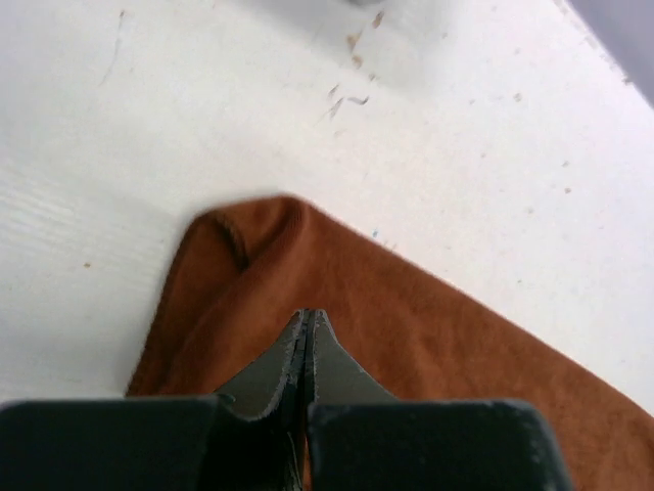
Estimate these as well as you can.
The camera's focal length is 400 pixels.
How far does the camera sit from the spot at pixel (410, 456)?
It's roughly 3.1 centimeters from the lens.
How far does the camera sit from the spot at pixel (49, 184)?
It's roughly 17.4 centimeters from the lens.
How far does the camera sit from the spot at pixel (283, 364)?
It's roughly 9.2 centimeters from the lens.
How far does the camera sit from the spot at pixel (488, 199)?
It's roughly 33.0 centimeters from the lens.
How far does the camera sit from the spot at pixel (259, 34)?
It's roughly 23.3 centimeters from the lens.
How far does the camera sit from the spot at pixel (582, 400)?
It's roughly 36.4 centimeters from the lens.
